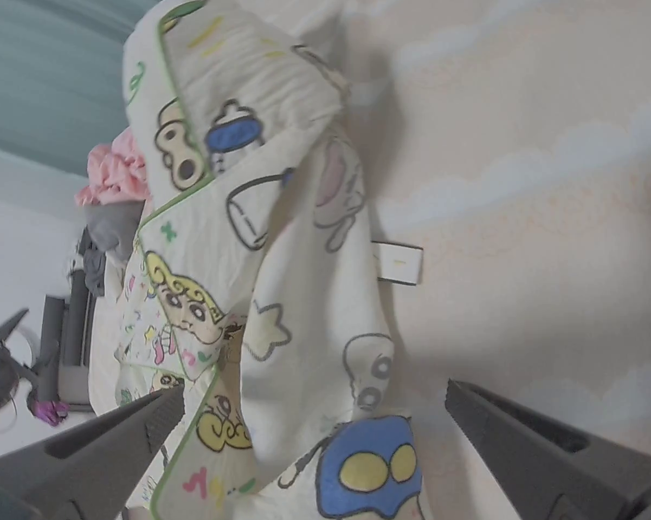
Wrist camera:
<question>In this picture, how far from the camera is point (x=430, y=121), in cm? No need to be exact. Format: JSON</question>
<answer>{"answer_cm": 11}</answer>
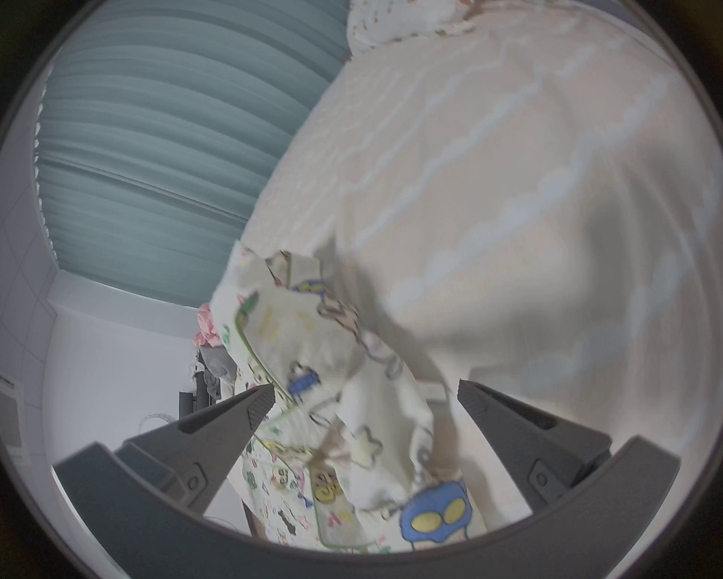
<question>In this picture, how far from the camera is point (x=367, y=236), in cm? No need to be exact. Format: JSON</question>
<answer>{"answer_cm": 18}</answer>
